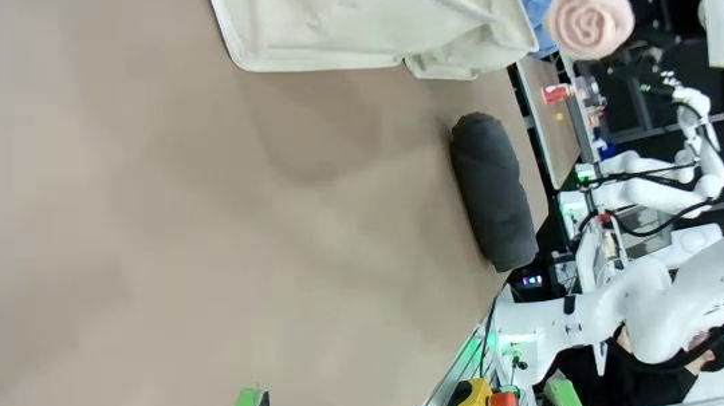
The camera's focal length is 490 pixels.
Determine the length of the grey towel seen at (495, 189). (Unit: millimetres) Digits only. 212
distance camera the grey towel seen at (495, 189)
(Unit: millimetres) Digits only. 608
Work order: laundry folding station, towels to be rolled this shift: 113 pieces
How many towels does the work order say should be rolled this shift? The work order calls for 113 pieces to be rolled this shift.
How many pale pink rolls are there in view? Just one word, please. One
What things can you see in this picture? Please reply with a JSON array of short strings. ["dark grey rolled towel", "pink rolled towel", "white cloth", "blue cloth", "white robot arms", "beige tabletop", "black cables"]
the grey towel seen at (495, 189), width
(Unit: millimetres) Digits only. 80
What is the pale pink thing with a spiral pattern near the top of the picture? A rolled-up towel
